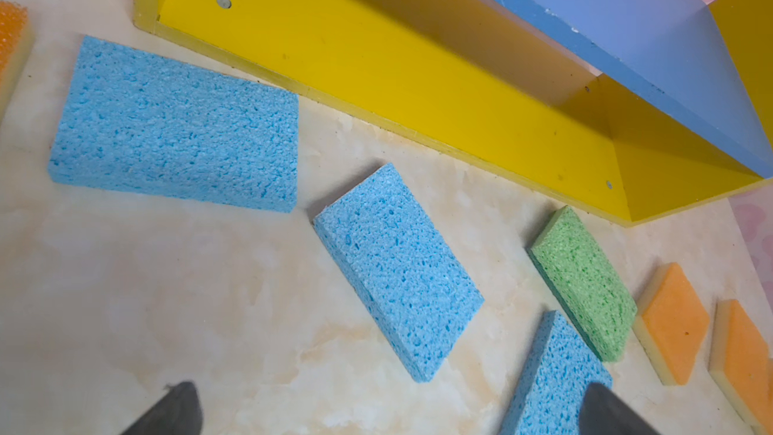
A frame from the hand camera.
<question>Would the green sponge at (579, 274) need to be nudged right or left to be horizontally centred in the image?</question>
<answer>left</answer>
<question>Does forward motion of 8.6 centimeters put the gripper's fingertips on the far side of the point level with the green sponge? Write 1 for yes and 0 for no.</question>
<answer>0</answer>
